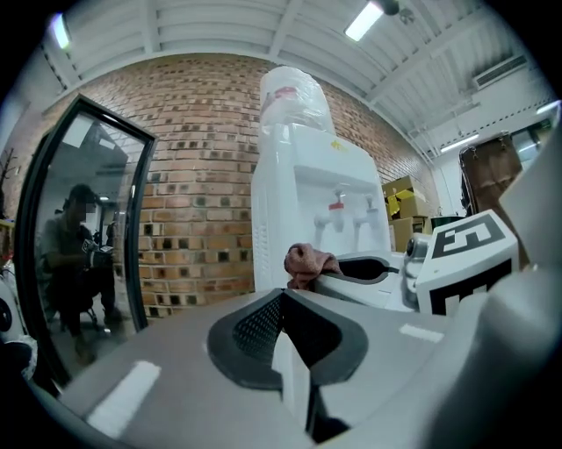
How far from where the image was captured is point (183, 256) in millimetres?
470

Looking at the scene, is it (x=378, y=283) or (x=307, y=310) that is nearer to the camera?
(x=307, y=310)

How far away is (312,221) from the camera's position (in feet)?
0.77

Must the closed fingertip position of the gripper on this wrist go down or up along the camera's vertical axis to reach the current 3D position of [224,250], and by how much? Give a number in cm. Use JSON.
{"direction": "down", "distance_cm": 6.1}

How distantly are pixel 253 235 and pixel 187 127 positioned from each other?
700 mm

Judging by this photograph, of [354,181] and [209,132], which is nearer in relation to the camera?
[354,181]

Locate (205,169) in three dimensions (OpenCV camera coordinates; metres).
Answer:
(-0.345, -0.250, 0.547)

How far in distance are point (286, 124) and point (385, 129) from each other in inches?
93.69

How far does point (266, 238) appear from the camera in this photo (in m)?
0.26

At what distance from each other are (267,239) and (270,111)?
0.37m

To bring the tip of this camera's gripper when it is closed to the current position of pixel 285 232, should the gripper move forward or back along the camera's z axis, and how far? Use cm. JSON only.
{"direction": "forward", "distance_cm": 7.4}

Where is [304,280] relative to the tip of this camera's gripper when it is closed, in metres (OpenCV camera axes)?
(0.019, 0.009, 0.027)

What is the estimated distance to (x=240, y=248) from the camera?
0.56 m

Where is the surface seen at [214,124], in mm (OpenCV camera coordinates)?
(-356, -550, 589)

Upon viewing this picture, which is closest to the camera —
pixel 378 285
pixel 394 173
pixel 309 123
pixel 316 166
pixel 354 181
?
pixel 378 285

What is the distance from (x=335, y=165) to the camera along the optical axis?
0.23 m

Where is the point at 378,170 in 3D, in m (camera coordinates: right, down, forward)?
(0.955, -0.512, 1.061)

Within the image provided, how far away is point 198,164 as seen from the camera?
540mm

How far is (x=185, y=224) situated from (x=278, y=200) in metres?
0.50

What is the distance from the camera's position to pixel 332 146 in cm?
24.2

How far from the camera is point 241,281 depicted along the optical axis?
1.755ft

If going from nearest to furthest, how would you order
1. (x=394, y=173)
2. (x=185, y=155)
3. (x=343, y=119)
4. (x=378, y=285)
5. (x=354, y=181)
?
(x=378, y=285), (x=354, y=181), (x=185, y=155), (x=343, y=119), (x=394, y=173)

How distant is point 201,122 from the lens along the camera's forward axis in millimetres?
564

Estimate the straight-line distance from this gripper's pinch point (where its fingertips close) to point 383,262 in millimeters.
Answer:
109

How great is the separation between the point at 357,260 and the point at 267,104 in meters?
0.51

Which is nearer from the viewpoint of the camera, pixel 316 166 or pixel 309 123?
pixel 316 166

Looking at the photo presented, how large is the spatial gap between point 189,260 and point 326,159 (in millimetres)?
589
